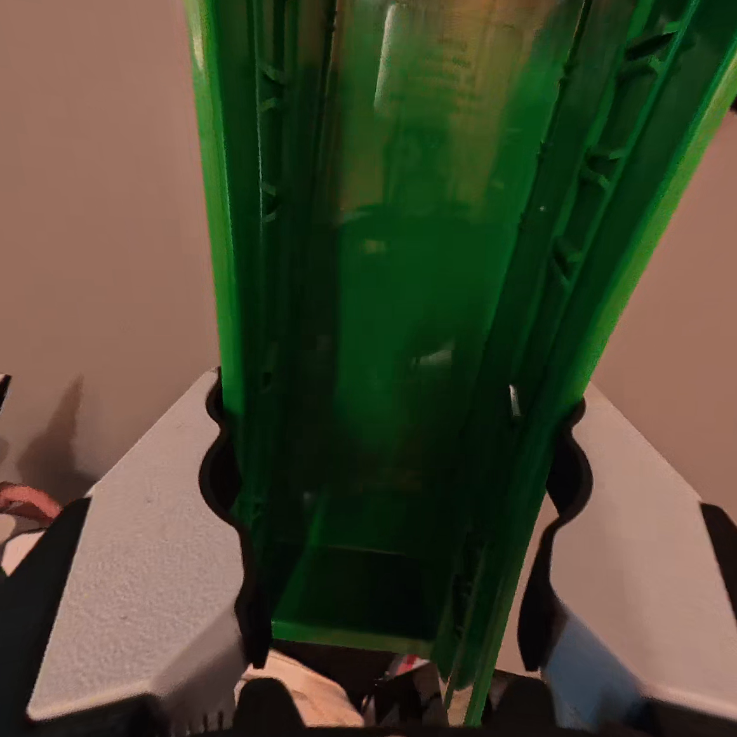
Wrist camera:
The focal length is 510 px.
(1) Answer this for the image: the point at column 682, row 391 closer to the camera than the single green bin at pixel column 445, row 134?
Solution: No.
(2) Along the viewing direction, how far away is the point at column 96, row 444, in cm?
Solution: 49
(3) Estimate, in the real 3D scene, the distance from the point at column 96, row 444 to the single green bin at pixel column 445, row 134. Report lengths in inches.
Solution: 18
